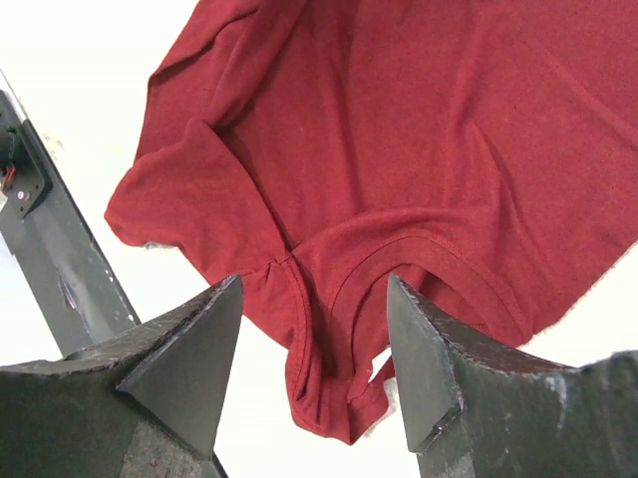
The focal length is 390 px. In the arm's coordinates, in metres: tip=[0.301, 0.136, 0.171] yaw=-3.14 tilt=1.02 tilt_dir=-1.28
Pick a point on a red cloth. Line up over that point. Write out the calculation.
Red cloth: at (333, 144)
Spot straight below the gripper: (410, 277)
Error right in the picture ≈ -0.059 m
Error up in the picture ≈ 0.107 m
Picture right, in the arm's axes = (cos(yaw), sin(yaw)) = (cos(-3.14), sin(-3.14)) = (-1.000, -0.002)
Picture up, in the arm's axes = (-sin(yaw), cos(yaw)) = (0.002, -1.000)
Move = error right × picture right + error up × picture up = -0.059 × (-1.000, -0.002) + 0.107 × (0.002, -1.000) = (0.059, -0.107) m
Goal = tip + move = (0.301, 0.136) + (0.059, -0.107) = (0.360, 0.029) m
Length of the move = √(0.059² + (-0.107)²) = 0.122 m
Lined up before the move (within 0.02 m)? 0.122 ≥ 0.02, so no
